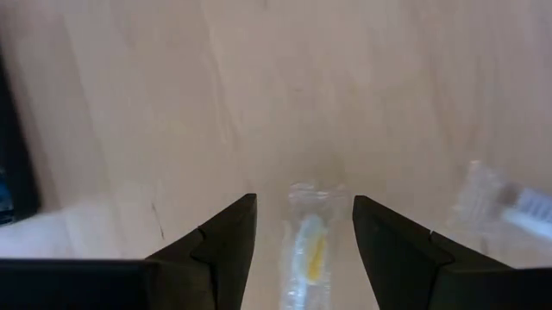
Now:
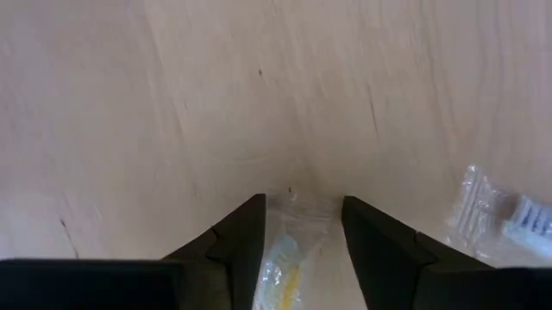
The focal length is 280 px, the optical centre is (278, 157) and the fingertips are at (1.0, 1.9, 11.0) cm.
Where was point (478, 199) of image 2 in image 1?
[481, 189]
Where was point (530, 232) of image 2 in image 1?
[530, 217]
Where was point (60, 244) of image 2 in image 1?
[151, 226]
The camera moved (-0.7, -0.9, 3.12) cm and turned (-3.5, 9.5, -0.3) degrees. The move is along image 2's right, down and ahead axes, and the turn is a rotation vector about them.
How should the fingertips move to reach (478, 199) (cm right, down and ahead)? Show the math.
Same point in image 1: (481, 189)
Lens distortion: small
With the camera's turn undone = (481, 189) rotated by (3.5, -9.5, 0.3) degrees = (416, 170)
Disparity in x = 416 - 478 = -62 px
Pixels from centre = 416 - 278 = 138 px
Depth = (focal length · move right - pixels from centre · move ahead) / disparity = (280 · (-0.7) - 138 · 3.12) / (-62) = (-196 - 430.56) / (-62) = -626.56 / (-62) = 10.1 cm
Right of the camera = (x - centre x) · depth / focal length = (478 - 278) · 10.1 / 280 = 7.2 cm
Down from the camera = (y - centre y) · depth / focal length = (199 - 157) · 10.1 / 280 = 1.5 cm
Offset = (right, down, depth) - fingertips = (7.2, 1.5, 10.1) - (1.0, 1.9, 11.0) = (6.2, -0.4, -0.9) cm
Would closing now pinch that exact spot? no
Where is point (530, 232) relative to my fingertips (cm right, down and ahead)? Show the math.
Same point in image 1: (530, 217)
Lens distortion: small
With the camera's turn undone = (530, 217) rotated by (3.5, -9.5, 0.3) degrees = (454, 194)
Disparity in x = 454 - 530 = -76 px
Pixels from centre = 454 - 278 = 176 px
Depth = (focal length · move right - pixels from centre · move ahead) / disparity = (280 · (-0.7) - 176 · 3.12) / (-76) = (-196 - 549.12) / (-76) = -745.12 / (-76) = 9.8 cm
Right of the camera = (x - centre x) · depth / focal length = (530 - 278) · 9.8 / 280 = 8.8 cm
Down from the camera = (y - centre y) · depth / focal length = (232 - 157) · 9.8 / 280 = 2.6 cm
Offset = (right, down, depth) - fingertips = (8.8, 2.6, 9.8) - (1.0, 1.9, 11.0) = (7.8, 0.7, -1.2) cm
Would closing now pinch that exact spot? no
